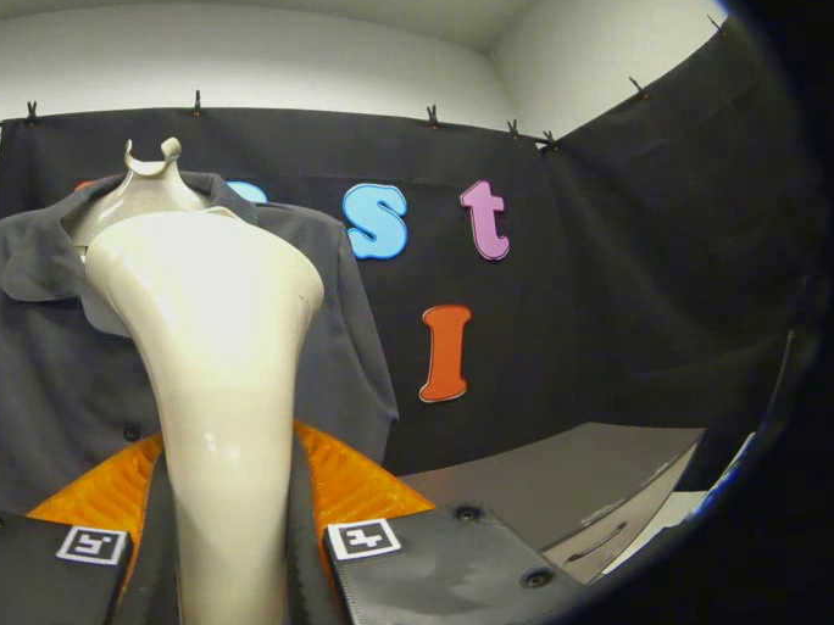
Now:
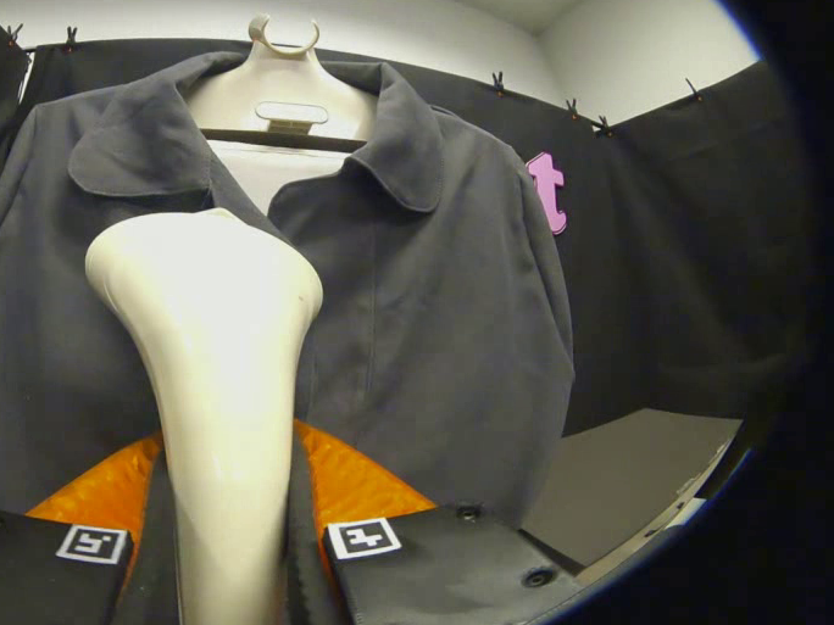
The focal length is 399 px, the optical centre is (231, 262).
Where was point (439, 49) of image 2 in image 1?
[382, 85]
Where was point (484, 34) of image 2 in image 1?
[429, 62]
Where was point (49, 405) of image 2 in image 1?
[2, 427]
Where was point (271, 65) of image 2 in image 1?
[139, 185]
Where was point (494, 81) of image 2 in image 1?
[428, 115]
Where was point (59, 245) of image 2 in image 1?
[3, 333]
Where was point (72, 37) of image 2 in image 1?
[33, 111]
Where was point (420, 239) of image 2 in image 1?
hidden
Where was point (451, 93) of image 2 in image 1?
[383, 135]
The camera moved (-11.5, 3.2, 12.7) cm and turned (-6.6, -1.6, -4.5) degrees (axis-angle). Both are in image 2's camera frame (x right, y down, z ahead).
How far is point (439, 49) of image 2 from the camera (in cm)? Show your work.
Match in image 1: (382, 85)
Lens distortion: too large to triangulate
Depth by eye ≈ 173.9 cm
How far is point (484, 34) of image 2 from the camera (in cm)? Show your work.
Match in image 1: (429, 62)
Lens distortion: too large to triangulate
Depth by eye ≈ 180.1 cm
